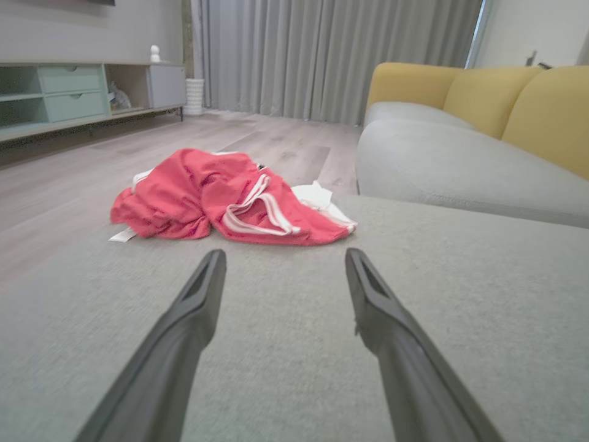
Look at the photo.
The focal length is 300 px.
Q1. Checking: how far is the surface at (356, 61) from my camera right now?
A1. about 341 centimetres

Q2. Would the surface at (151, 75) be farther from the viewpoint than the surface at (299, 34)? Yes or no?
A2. no

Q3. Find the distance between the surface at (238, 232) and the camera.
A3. about 31 centimetres

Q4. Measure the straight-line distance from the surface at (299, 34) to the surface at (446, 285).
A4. about 380 centimetres

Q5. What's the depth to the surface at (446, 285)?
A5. about 26 centimetres

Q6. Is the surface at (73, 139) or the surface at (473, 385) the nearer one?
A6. the surface at (473, 385)

